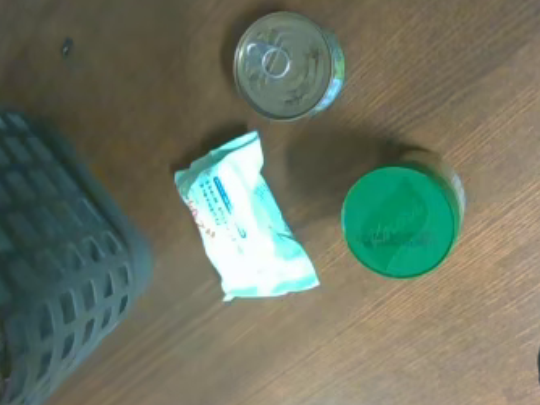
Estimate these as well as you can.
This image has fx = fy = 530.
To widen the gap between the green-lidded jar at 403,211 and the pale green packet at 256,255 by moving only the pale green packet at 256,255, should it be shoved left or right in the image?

left

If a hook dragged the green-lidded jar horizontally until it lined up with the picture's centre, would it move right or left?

left

